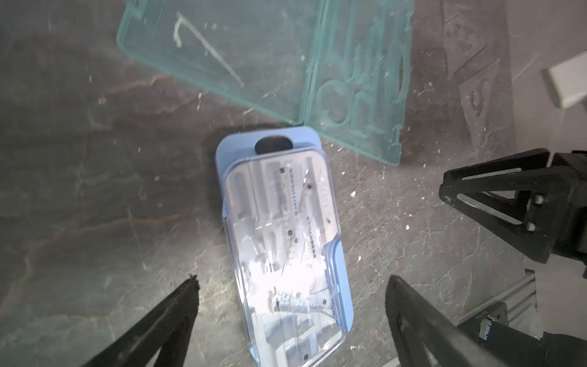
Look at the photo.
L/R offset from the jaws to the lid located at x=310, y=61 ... right: 0.020 m
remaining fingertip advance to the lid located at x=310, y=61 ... 0.189 m
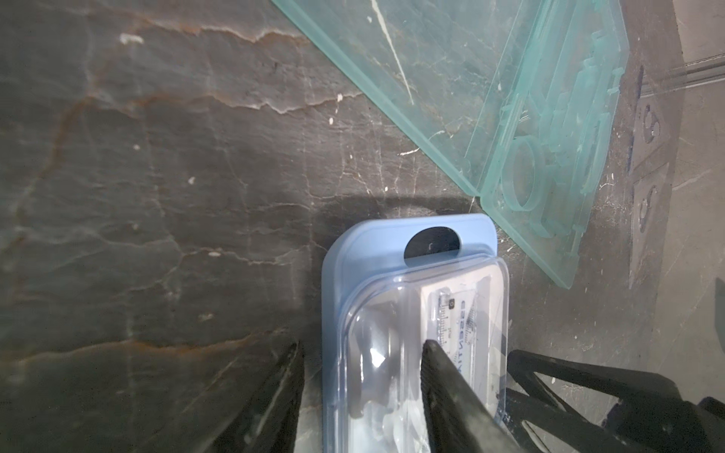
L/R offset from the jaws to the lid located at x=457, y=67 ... right: 0.051 m
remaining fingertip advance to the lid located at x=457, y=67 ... 0.092 m
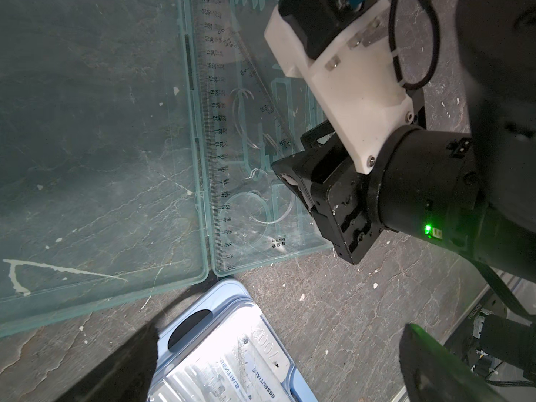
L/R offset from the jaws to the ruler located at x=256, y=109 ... left: 0.021 m
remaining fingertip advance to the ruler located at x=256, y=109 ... 0.183 m
